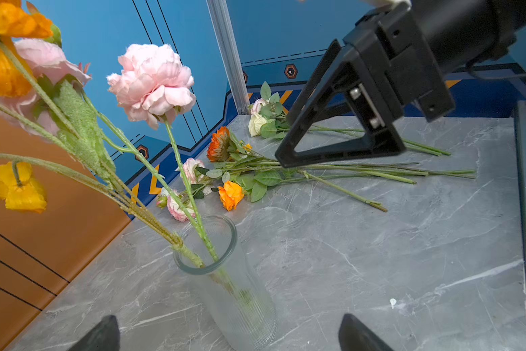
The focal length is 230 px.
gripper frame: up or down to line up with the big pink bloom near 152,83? up
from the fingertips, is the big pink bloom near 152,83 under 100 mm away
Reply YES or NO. NO
